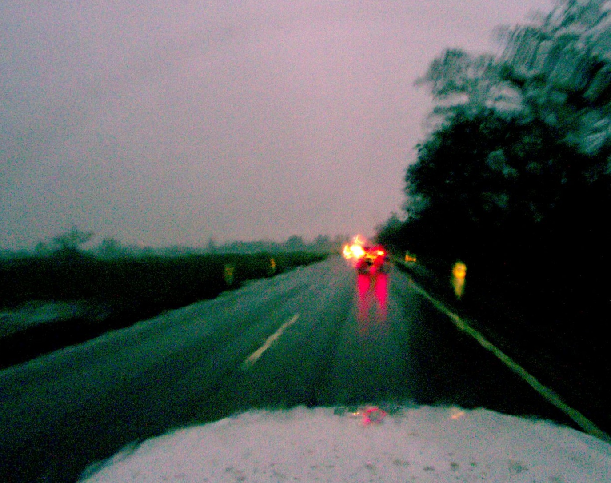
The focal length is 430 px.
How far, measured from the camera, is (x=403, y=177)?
103ft

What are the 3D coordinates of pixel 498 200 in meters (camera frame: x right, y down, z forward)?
(11.14, -2.32, 23.50)

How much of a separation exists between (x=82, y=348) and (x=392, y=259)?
19289 mm

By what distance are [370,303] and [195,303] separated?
42.4ft

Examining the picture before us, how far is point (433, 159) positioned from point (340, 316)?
23.4m

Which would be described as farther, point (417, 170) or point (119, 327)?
point (417, 170)

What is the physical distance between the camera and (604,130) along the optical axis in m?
12.6

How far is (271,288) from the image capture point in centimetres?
2767

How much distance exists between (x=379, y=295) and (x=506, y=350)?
19.1m

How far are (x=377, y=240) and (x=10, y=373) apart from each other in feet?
67.0

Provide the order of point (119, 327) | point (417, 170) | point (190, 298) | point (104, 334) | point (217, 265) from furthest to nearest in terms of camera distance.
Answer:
point (417, 170)
point (217, 265)
point (190, 298)
point (119, 327)
point (104, 334)

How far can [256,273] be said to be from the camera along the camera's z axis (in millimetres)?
27467

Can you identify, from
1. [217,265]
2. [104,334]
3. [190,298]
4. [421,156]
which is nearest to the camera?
[104,334]

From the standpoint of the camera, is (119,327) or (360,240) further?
(360,240)

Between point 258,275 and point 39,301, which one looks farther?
point 258,275

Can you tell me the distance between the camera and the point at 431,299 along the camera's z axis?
1195 cm

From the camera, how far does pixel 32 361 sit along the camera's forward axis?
7.18 m

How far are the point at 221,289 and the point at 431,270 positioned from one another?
9.36m

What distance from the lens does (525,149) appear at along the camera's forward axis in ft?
57.5

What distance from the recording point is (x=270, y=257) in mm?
27745

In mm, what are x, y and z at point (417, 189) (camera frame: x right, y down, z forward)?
(7425, -3309, 27416)

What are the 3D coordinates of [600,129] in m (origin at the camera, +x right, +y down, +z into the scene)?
(9.50, -3.54, 12.74)

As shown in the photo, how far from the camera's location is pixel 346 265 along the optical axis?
25.5 meters
